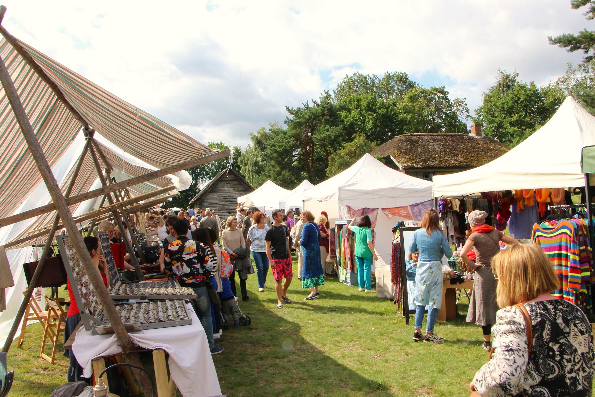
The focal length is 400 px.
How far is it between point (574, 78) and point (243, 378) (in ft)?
128

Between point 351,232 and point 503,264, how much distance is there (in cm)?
686

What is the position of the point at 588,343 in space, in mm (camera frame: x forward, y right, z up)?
(1764, 1272, -635)

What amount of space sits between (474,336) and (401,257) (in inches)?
55.1

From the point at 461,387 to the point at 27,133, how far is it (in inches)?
174

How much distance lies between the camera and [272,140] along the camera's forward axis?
117 feet

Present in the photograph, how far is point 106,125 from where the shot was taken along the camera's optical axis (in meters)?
4.15

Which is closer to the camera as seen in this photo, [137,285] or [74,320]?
[74,320]

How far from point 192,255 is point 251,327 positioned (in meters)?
2.10

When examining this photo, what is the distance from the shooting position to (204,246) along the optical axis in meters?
4.87

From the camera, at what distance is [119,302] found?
3918 mm

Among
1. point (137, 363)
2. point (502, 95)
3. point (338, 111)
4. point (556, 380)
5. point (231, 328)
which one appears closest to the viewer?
point (556, 380)

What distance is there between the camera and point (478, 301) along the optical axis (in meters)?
4.70

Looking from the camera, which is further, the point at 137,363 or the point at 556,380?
the point at 137,363

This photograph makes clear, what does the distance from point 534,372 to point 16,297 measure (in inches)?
305

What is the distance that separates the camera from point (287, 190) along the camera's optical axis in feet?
68.1

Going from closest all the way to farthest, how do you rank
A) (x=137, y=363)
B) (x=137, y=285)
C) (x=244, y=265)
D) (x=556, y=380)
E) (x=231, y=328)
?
1. (x=556, y=380)
2. (x=137, y=363)
3. (x=137, y=285)
4. (x=231, y=328)
5. (x=244, y=265)

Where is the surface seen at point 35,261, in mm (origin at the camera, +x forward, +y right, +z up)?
(4425, -2875, -692)

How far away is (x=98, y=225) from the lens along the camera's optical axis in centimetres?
999

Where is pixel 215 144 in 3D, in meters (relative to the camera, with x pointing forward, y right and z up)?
(72.53, -14.80, 9.77)

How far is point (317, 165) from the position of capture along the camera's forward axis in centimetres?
3427

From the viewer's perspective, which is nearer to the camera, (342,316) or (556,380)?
(556,380)

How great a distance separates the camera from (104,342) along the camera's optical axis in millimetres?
2993
